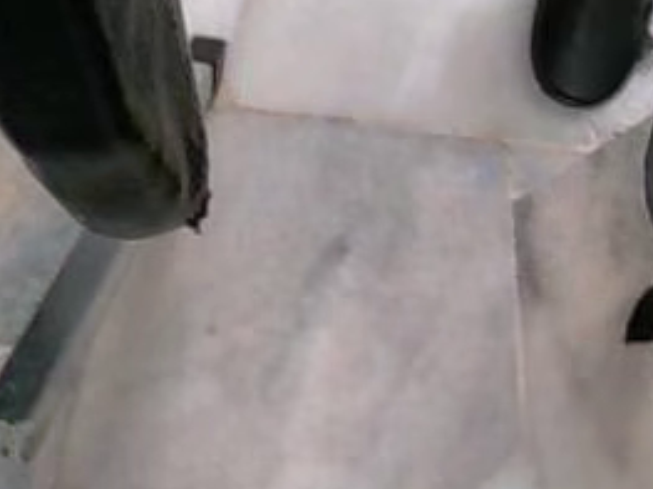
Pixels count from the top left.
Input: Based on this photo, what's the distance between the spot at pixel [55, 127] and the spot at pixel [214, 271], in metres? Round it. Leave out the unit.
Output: 0.57
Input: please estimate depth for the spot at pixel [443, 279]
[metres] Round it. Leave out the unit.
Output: 0.64
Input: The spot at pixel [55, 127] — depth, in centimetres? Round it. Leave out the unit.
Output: 7
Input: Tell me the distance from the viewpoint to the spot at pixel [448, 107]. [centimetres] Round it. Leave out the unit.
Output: 63
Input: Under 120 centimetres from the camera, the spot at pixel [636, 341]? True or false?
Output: True.
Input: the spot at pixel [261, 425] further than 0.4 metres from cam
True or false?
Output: True.
